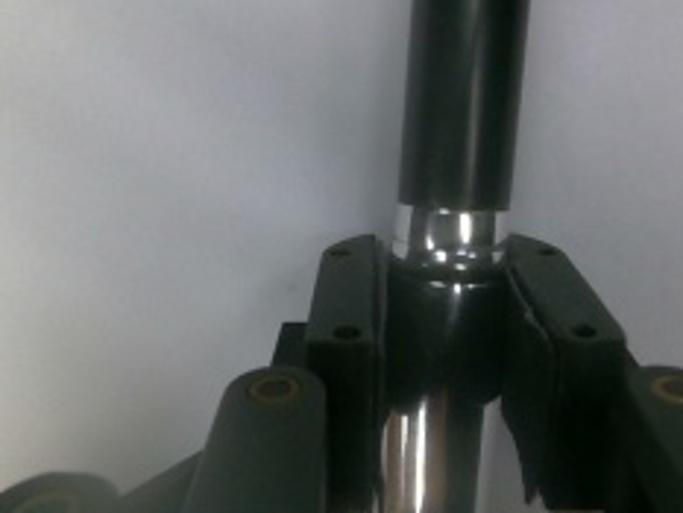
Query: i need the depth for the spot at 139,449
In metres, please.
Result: 0.12
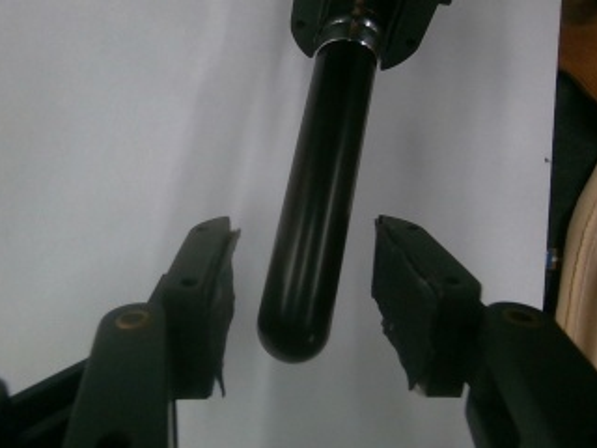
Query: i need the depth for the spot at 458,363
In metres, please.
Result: 0.08
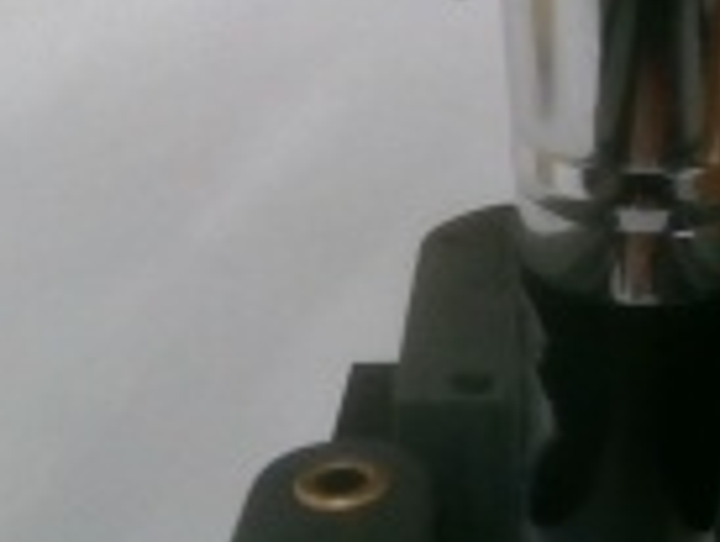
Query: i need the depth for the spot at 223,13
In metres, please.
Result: 0.31
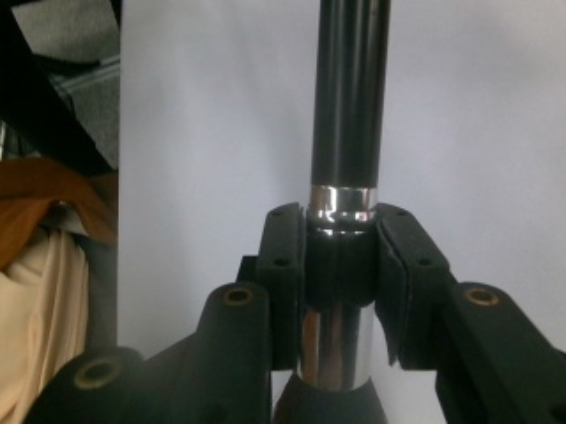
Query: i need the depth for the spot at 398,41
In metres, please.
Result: 0.24
